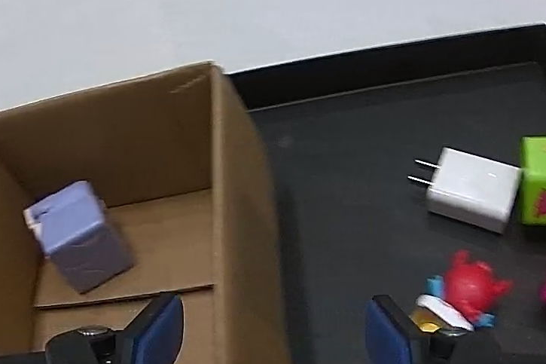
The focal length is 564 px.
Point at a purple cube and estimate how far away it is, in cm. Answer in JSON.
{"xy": [87, 239], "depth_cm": 29.0}
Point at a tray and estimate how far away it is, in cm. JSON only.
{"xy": [354, 126], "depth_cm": 36.3}
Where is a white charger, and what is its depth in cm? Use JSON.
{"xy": [471, 190], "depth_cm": 29.5}
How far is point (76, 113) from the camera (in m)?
0.29
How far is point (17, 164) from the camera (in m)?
0.31
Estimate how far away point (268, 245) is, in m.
0.27
